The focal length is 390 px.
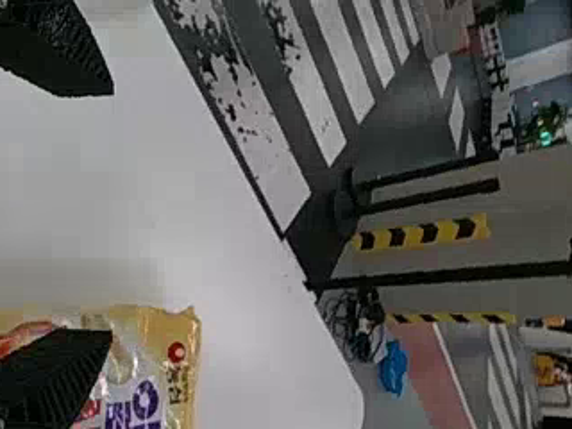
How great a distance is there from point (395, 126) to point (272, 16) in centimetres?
202.9

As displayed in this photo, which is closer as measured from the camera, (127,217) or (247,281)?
(127,217)

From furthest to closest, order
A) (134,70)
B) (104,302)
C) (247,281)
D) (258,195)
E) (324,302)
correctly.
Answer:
(324,302)
(258,195)
(247,281)
(134,70)
(104,302)

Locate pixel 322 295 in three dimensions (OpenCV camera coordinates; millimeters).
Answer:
(197, 449, 2159)

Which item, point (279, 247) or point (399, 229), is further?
point (399, 229)

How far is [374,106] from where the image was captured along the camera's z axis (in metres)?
3.424

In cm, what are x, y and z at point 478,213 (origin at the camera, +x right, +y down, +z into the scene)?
(107.5, -0.5, 225.1)

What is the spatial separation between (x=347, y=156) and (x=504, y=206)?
102.1 centimetres

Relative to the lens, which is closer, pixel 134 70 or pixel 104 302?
pixel 104 302

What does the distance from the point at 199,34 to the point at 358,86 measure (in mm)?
1807

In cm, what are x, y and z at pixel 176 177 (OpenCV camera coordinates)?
(-12.7, -4.2, 43.8)

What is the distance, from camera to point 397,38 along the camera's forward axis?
4.522 metres

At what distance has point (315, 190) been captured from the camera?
2.300 metres

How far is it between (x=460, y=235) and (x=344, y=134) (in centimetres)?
105.3

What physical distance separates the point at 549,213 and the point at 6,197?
2277 millimetres

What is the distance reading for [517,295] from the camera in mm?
2256

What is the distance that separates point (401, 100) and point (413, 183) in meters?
1.609

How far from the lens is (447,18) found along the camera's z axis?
6.145m

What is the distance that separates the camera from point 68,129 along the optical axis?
34.0 cm

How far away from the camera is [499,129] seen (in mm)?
8922

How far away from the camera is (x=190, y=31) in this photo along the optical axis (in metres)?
1.613

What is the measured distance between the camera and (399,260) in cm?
248.1

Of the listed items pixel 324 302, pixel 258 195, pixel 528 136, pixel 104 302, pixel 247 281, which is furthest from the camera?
pixel 528 136
